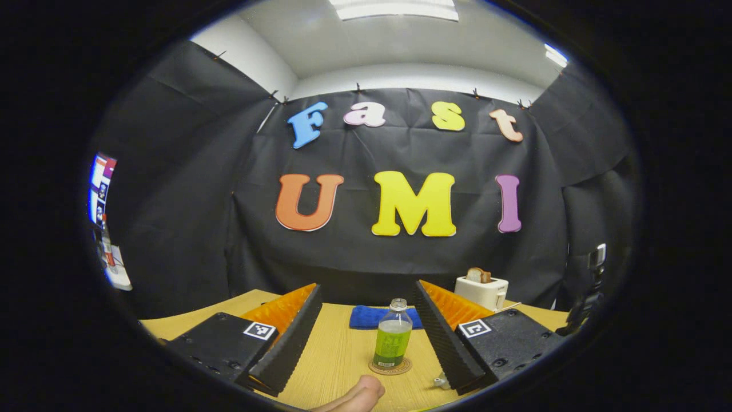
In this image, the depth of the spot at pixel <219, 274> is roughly 54.3 centimeters.
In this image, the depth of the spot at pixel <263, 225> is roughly 65.6 centimeters.
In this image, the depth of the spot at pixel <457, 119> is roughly 76.8 centimeters.
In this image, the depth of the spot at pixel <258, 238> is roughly 64.1 centimeters.
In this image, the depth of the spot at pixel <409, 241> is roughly 61.3 centimeters.
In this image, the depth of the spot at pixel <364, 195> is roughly 67.5 centimeters.
